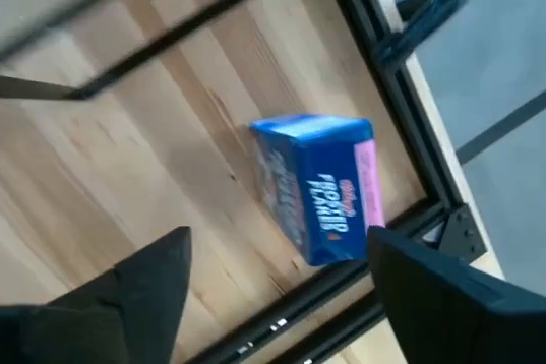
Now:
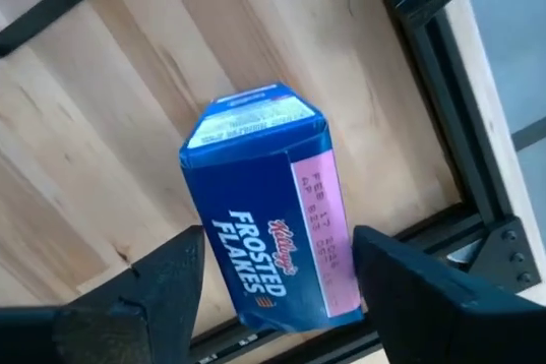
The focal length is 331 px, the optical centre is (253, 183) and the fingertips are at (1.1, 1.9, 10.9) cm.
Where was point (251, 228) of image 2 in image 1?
[331, 185]
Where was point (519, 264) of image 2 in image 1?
[470, 238]
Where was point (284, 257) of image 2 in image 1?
[347, 204]
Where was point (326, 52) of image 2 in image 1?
[328, 92]
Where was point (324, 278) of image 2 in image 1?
[368, 218]
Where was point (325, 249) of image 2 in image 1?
[370, 199]
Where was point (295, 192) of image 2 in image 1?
[355, 163]
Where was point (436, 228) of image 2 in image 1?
[412, 216]
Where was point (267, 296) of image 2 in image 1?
[336, 232]
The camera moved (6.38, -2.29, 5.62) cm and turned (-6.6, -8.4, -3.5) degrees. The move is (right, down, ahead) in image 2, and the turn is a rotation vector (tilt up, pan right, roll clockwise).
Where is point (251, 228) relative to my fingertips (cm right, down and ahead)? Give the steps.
Same point in image 1: (331, 185)
Lens distortion: small
With the camera's turn undone = (331, 185) rotated by (6.6, 8.4, 3.5) degrees = (386, 152)
Parallax in x = 386 - 251 = 135 px
Pixels from centre = 386 - 253 = 133 px
Depth = (focal length · move right - pixels from centre · move ahead) / parallax = (331 · 6.38 - 133 · 5.62) / 135 = (2111.78 - 747.46) / 135 = 1364.32 / 135 = 10.1 cm
Right of the camera = (x - centre x) · depth / focal length = (251 - 253) · 10.1 / 331 = -0.1 cm
Down from the camera = (y - centre y) · depth / focal length = (228 - 183) · 10.1 / 331 = 1.4 cm
From the fingertips = (right, down, depth) - fingertips = (-0.1, 1.4, 10.1) - (1.1, 1.9, 10.9) = (-1.2, -0.5, -0.8) cm
Between the fingers? yes
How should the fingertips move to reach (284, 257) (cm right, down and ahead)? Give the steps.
Same point in image 1: (347, 204)
Lens distortion: small
With the camera's turn undone = (347, 204) rotated by (6.6, 8.4, 3.5) degrees = (402, 173)
Parallax in x = 402 - 284 = 118 px
Pixels from centre = 402 - 253 = 149 px
Depth = (focal length · move right - pixels from centre · move ahead) / parallax = (331 · 6.38 - 149 · 5.62) / 118 = (2111.78 - 837.38) / 118 = 1274.4 / 118 = 10.8 cm
Right of the camera = (x - centre x) · depth / focal length = (284 - 253) · 10.8 / 331 = 1.0 cm
Down from the camera = (y - centre y) · depth / focal length = (257 - 183) · 10.8 / 331 = 2.4 cm
From the fingertips = (right, down, depth) - fingertips = (1.0, 2.4, 10.8) - (1.1, 1.9, 10.9) = (-0.1, 0.5, -0.1) cm
Between the fingers? yes
